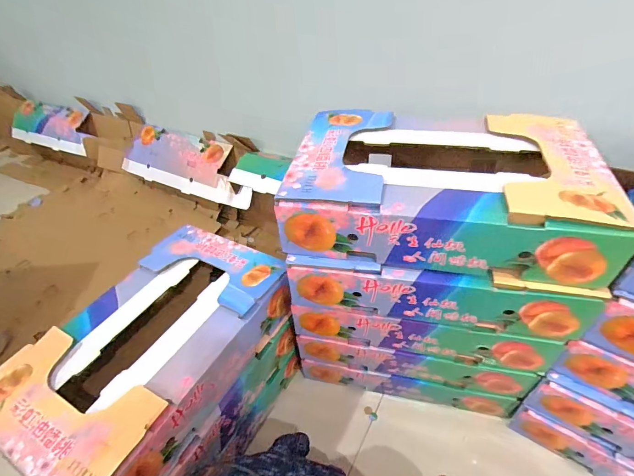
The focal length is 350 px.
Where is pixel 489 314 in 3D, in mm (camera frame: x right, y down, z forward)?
(232, 102, 468)

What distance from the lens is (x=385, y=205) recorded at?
0.408m

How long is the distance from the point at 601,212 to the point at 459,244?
14.4 centimetres

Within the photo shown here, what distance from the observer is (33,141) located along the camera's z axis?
1512 mm

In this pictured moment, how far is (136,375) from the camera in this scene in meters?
0.454

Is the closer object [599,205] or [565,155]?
[599,205]

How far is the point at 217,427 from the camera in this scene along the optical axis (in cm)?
51.6

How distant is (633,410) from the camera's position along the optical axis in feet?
1.582

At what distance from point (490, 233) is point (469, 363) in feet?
0.921

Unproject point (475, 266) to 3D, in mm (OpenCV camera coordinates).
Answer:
(195, 35, 429)

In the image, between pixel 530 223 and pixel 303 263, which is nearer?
pixel 530 223

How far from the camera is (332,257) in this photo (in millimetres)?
474

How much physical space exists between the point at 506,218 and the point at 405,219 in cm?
10.5

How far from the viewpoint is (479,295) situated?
17.59 inches

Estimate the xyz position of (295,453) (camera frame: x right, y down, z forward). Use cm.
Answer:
(-2.8, 28.5, 45.6)

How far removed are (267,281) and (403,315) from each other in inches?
8.47

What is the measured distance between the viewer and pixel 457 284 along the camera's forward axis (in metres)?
0.446

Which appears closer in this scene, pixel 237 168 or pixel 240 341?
pixel 240 341

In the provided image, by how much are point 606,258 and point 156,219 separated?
111.0cm

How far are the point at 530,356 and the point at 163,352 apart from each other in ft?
1.727

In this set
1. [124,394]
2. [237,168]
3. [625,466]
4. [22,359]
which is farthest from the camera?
[237,168]

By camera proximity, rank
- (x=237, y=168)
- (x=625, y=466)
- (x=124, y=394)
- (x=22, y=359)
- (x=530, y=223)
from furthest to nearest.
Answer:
(x=237, y=168) → (x=625, y=466) → (x=22, y=359) → (x=124, y=394) → (x=530, y=223)

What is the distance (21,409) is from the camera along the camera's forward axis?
1.381ft
